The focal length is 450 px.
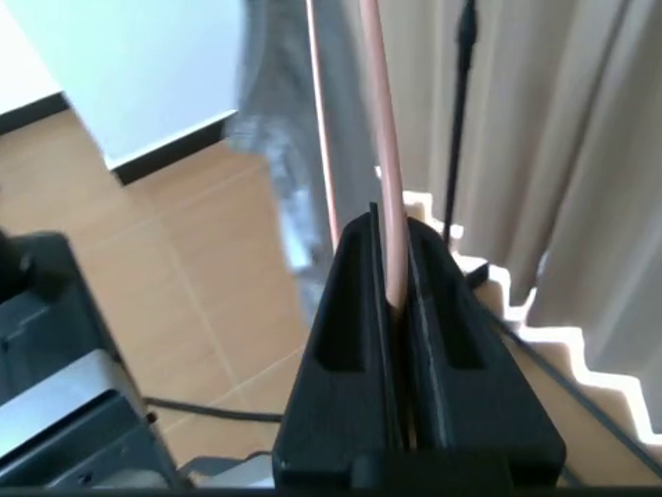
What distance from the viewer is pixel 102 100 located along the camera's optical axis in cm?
166.1

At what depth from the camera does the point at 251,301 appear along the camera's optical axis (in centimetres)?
140.0

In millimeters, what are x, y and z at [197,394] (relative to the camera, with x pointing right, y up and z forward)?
(-360, -397, 1247)

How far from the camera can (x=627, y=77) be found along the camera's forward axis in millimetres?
588

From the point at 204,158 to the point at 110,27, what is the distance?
1.793 ft

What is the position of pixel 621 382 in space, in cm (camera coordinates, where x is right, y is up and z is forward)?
(65.9, -30.5, 99.2)

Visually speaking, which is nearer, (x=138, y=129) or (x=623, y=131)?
(x=623, y=131)

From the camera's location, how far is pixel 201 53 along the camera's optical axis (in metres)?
1.732

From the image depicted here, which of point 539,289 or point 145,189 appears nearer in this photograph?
point 539,289

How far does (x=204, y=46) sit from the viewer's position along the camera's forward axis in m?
1.716

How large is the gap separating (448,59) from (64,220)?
5.231 feet

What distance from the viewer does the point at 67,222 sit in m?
1.795

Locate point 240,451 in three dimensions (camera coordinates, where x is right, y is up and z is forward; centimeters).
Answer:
(-22.2, -50.4, 113.2)

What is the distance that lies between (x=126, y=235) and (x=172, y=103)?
1.813 ft

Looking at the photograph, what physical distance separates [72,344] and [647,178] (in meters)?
0.805

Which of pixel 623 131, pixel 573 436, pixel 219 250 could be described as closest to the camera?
pixel 623 131

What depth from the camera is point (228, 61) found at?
1.801 meters

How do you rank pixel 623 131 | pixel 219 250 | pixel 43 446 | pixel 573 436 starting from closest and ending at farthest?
pixel 43 446, pixel 623 131, pixel 573 436, pixel 219 250

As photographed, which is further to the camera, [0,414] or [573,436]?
[573,436]

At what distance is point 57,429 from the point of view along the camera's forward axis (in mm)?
400

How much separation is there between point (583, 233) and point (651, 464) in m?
0.510

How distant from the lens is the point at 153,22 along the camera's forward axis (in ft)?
5.150

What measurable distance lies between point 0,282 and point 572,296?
1009 mm
